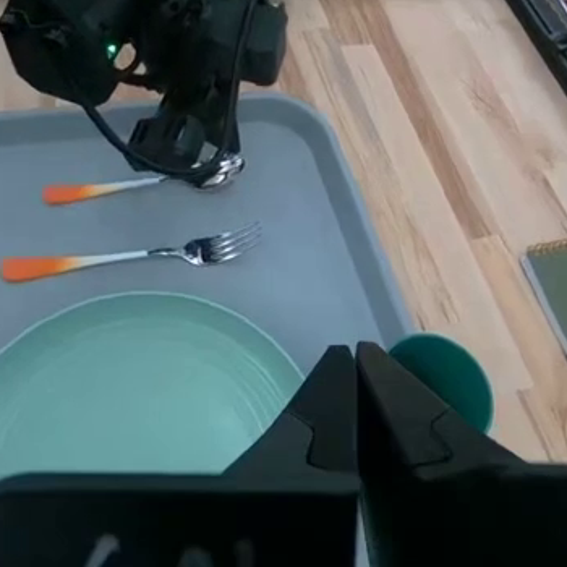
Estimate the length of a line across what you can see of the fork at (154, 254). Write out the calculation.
Actual size ≈ 21.4 cm
Edge pixels: (2, 276), (259, 240)
Apparent size = √((259 - 2)² + (276 - 240)²) = 260 px
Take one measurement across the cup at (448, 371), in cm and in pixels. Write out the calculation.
Actual size ≈ 7.0 cm
Edge pixels: (409, 337), (493, 409)
Apparent size = √((493 - 409)² + (409 - 337)²) = 111 px
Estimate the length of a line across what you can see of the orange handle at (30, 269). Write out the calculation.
Actual size ≈ 5.4 cm
Edge pixels: (2, 269), (72, 269)
Apparent size = 72 - 2 = 70 px
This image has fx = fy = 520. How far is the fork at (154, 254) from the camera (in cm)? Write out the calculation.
Distance from the camera = focal length × actual size / apparent size = 520 × 21.4 / 260 = 42.8 cm
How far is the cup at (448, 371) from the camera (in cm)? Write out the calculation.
Distance from the camera = focal length × actual size / apparent size = 520 × 7.0 / 111 = 32.8 cm
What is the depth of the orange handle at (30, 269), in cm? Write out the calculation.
Distance from the camera = focal length × actual size / apparent size = 520 × 5.4 / 70 = 40.1 cm
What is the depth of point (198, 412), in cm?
39.0
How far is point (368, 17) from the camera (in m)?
0.650
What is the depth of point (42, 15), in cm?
28.4
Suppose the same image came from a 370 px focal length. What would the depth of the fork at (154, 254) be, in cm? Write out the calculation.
Distance from the camera = focal length × actual size / apparent size = 370 × 21.4 / 260 = 30.5 cm
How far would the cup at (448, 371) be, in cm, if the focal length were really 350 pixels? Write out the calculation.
Distance from the camera = focal length × actual size / apparent size = 350 × 7.0 / 111 = 22.1 cm
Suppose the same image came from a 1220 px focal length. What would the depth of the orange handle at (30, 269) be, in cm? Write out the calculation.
Distance from the camera = focal length × actual size / apparent size = 1220 × 5.4 / 70 = 94.1 cm
